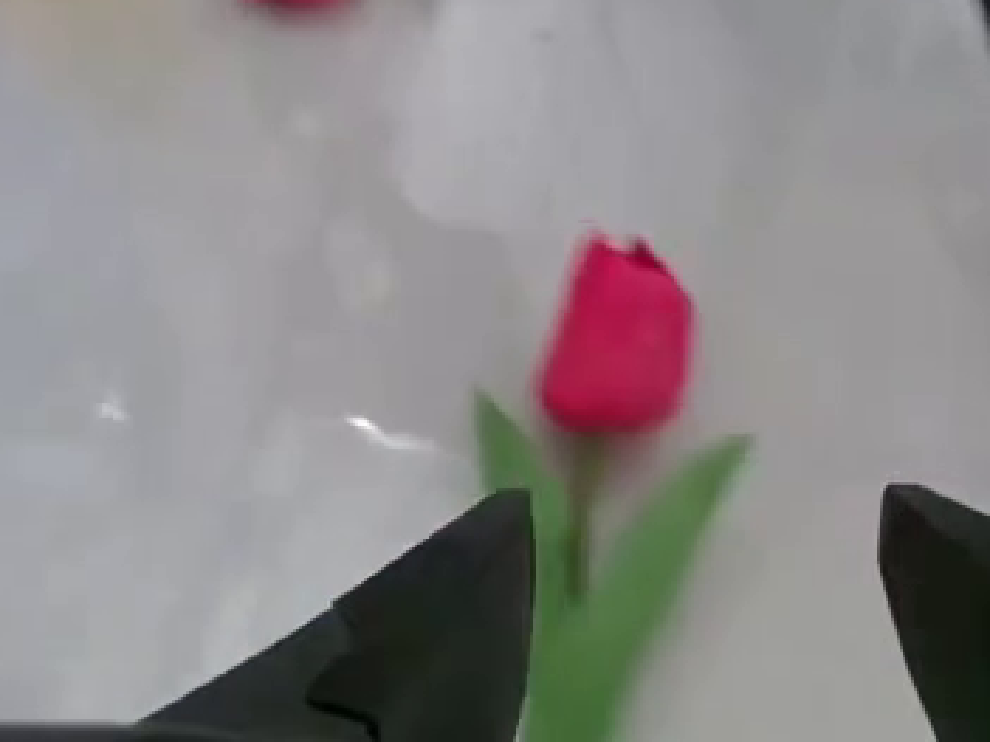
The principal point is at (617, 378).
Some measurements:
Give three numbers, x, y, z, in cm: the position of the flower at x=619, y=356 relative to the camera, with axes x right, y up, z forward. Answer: (0.1, 0.5, 19.3)
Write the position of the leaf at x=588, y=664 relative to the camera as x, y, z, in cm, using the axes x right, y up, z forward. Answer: (-0.6, -5.8, 18.6)
